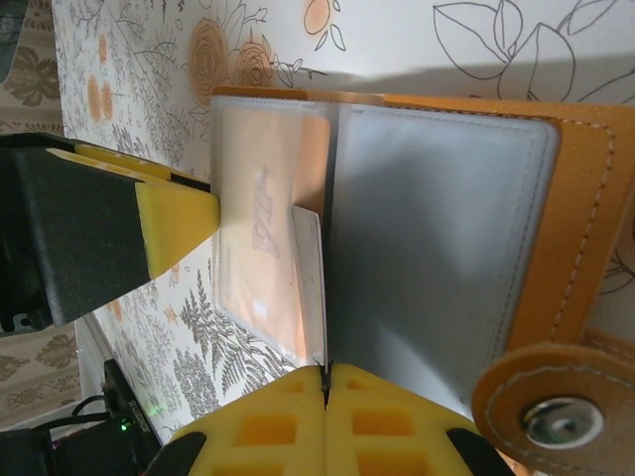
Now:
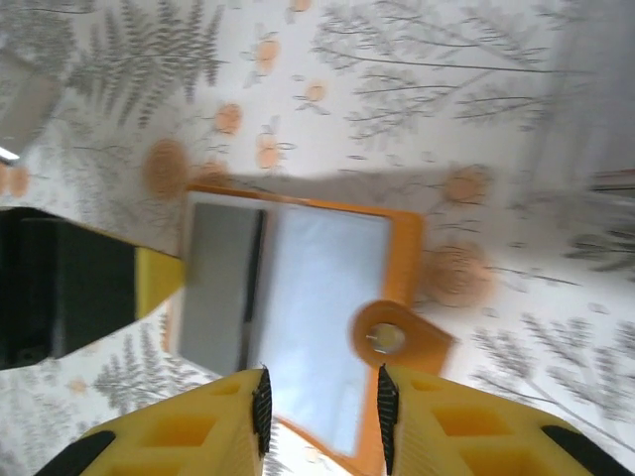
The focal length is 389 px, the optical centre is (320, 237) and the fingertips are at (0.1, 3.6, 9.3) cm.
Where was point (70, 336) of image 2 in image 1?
[66, 301]
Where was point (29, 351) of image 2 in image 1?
[26, 316]
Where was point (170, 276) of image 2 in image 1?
[193, 217]
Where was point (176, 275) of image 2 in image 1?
[203, 214]
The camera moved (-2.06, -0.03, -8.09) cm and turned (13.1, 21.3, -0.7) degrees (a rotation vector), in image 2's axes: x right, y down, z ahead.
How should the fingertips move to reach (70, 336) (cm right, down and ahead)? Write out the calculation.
Same point in image 1: (66, 301)
Lens distortion: small
With the camera's turn undone = (66, 301) rotated by (-13.1, -21.3, 0.7) degrees = (-271, 448)
Disparity in x = -271 - 70 = -341 px
Pixels from centre = -271 - 320 = -591 px
Depth = (focal length * move right - pixels from centre * move ahead) / disparity = (389 * (-2.06) - (-591) * (-8.09)) / (-341) = (-801.34 - 4781.19) / (-341) = -5582.53 / (-341) = 16.4 cm
Right of the camera ~ -10.7 cm
Down from the camera ~ 4.2 cm
Offset = (right, down, depth) - fingertips = (-10.7, 4.2, 16.4) - (0.1, 3.6, 9.3) = (-10.8, 0.6, 7.1) cm
Would the fingertips close on that exact spot? no
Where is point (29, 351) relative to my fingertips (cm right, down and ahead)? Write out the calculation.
Same point in image 1: (26, 316)
Lens distortion: small
With the camera's turn undone = (26, 316) rotated by (-13.1, -21.3, 0.7) degrees = (-379, 485)
Disparity in x = -379 - 29 = -408 px
Pixels from centre = -379 - 320 = -699 px
Depth = (focal length * move right - pixels from centre * move ahead) / disparity = (389 * (-2.06) - (-699) * (-8.09)) / (-408) = (-801.34 - 5654.91) / (-408) = -6456.25 / (-408) = 15.8 cm
Right of the camera ~ -12.0 cm
Down from the camera ~ 4.7 cm
Offset = (right, down, depth) - fingertips = (-12.0, 4.7, 15.8) - (0.1, 3.6, 9.3) = (-12.1, 1.1, 6.5) cm
Would the fingertips close on that exact spot? no
